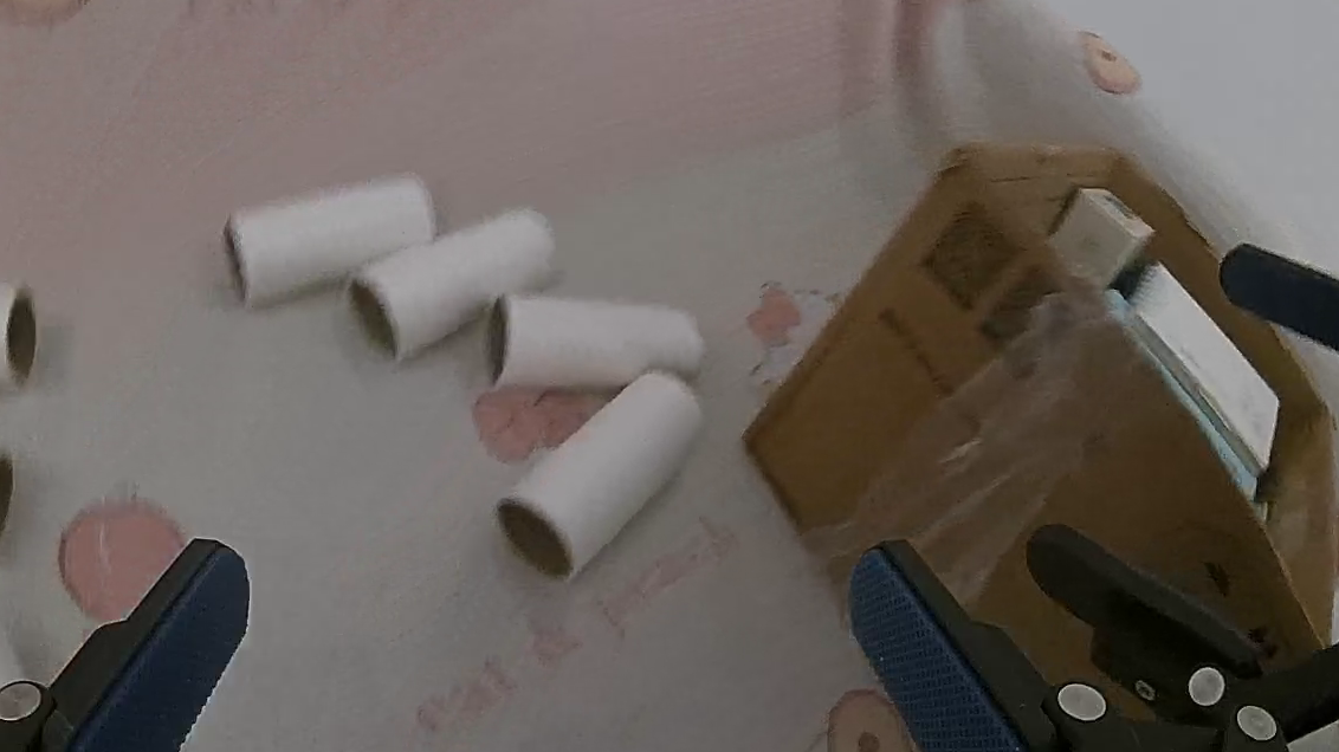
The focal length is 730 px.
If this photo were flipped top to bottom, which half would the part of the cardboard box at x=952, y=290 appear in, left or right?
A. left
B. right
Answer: B
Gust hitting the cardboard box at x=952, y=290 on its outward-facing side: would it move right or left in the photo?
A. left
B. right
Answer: A
